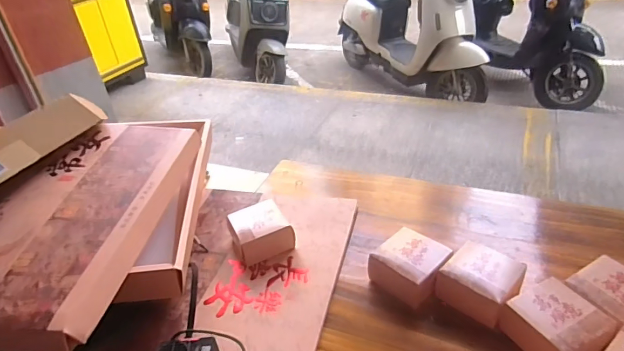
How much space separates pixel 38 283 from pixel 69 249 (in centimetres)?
5.6

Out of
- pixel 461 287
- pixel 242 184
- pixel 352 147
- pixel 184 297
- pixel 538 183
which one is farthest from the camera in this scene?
pixel 352 147

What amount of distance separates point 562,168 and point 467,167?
1.673 feet

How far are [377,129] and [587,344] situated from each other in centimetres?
238.0

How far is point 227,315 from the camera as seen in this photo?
619 millimetres

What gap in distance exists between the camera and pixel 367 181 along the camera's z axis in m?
0.883

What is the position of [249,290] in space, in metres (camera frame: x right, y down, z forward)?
(-0.098, 0.179, 0.658)

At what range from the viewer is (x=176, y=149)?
29.42 inches

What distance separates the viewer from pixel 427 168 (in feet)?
7.736

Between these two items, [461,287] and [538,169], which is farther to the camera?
[538,169]

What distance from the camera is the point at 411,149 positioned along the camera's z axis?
2.561 m

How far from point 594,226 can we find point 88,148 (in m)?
0.878

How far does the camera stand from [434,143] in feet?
8.538

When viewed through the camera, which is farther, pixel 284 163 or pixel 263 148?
pixel 263 148

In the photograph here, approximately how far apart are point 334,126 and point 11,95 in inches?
75.82

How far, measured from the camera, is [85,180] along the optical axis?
26.63 inches

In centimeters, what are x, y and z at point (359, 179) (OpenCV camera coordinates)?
(10.0, 0.9, 89.7)

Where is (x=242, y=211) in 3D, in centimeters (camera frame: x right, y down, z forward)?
(-12.0, 6.2, 73.2)

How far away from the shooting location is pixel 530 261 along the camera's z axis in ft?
2.129

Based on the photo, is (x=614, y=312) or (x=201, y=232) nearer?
(x=614, y=312)

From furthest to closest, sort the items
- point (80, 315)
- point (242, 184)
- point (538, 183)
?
point (538, 183) > point (242, 184) > point (80, 315)

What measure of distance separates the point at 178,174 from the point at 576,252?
65.0 cm

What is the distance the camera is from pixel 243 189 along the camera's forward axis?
0.882 meters
